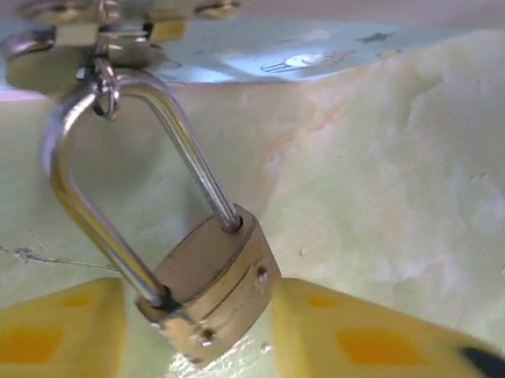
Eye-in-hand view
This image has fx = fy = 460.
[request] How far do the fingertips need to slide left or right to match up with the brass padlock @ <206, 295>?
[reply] Something like 2 mm right.
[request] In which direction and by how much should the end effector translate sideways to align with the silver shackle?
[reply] Approximately 9 mm left.
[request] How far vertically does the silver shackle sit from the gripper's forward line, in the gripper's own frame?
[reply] The silver shackle is 45 mm up.
